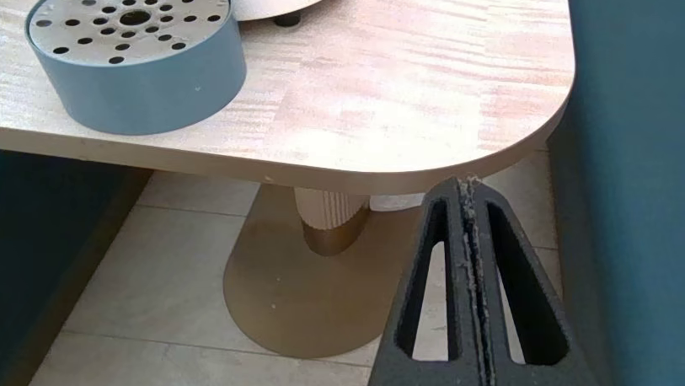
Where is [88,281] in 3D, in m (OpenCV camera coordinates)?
(-0.510, 0.181, 1.166)

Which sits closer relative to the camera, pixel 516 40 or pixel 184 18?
pixel 184 18

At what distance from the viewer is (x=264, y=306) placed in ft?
3.633

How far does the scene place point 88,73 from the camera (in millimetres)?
325

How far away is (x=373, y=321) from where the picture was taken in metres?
1.073

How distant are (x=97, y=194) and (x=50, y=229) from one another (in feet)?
0.486

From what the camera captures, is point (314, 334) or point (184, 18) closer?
point (184, 18)

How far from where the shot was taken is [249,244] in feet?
3.977

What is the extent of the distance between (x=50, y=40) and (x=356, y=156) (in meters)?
0.190

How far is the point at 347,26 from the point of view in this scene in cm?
43.7

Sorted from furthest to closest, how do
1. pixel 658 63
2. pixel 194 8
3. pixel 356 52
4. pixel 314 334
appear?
pixel 314 334 > pixel 658 63 > pixel 356 52 > pixel 194 8

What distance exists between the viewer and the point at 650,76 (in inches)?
34.49

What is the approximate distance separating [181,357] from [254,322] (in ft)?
0.476

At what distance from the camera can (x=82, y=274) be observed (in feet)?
3.717

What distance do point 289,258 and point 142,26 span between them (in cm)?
86.1

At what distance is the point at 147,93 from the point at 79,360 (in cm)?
89.1

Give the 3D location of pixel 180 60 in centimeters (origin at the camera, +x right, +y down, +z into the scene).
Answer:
(-9.2, -7.6, 33.2)

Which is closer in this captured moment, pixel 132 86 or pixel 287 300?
pixel 132 86

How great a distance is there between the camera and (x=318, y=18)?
446 millimetres

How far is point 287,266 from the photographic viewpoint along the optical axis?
1168 mm

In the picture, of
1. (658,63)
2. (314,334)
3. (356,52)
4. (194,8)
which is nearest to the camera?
(194,8)

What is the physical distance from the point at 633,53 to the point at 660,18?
15.5cm

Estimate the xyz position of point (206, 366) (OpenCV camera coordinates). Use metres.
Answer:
(-0.251, 0.322, 1.032)
